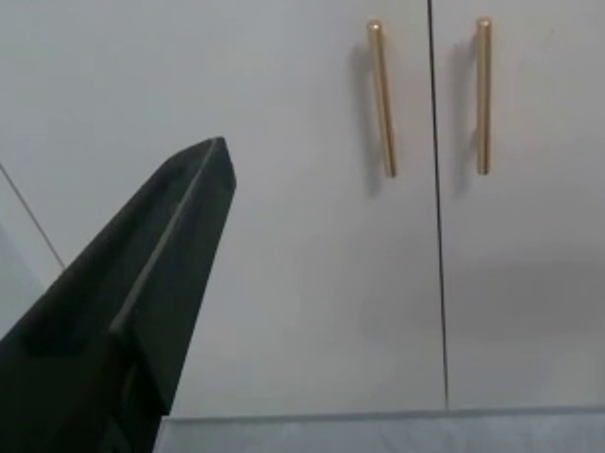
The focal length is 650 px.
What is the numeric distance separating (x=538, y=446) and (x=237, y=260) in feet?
1.773

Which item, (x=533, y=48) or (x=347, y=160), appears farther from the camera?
(x=347, y=160)

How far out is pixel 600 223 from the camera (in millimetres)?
587

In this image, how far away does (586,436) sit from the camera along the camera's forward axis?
0.897 meters

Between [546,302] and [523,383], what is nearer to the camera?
[546,302]

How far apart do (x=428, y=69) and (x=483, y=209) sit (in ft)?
0.541

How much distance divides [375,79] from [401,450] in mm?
651

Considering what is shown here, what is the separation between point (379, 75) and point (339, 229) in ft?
0.669

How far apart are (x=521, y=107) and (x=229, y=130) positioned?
245mm

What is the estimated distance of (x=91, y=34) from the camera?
51.0 cm

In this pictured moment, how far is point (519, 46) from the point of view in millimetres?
463

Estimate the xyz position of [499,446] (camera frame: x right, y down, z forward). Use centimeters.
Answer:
(28.4, 32.0, 91.6)

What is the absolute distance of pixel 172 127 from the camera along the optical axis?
0.567 m

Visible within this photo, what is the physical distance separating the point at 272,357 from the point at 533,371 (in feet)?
1.058

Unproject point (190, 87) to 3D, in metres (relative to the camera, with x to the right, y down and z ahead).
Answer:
(-0.088, -0.111, 0.534)

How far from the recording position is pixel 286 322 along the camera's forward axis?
751 millimetres

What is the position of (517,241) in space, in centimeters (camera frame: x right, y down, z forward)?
(21.2, 1.6, 61.9)

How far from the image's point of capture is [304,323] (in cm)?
75.1

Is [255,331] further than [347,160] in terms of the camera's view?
Yes

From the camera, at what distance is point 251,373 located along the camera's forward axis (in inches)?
32.89

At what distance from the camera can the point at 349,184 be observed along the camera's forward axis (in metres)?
0.589

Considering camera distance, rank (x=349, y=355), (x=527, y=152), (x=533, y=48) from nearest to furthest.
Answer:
(x=533, y=48) → (x=527, y=152) → (x=349, y=355)

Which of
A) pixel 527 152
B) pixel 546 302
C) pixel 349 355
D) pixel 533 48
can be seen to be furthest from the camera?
pixel 349 355
